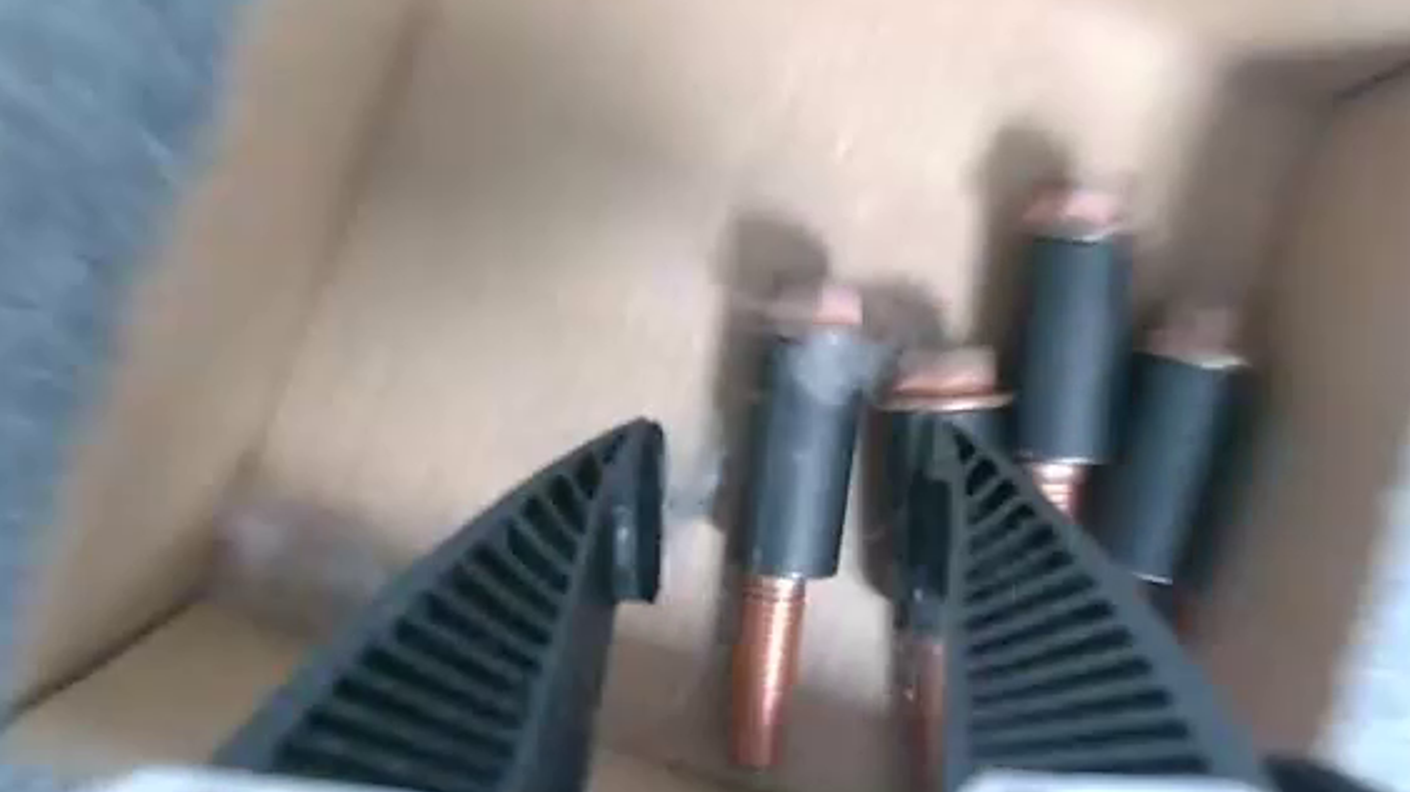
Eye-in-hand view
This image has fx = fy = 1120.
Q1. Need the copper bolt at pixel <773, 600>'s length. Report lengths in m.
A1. Roughly 0.029 meters.

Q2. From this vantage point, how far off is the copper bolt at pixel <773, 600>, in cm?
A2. Depth: 17.2 centimeters.

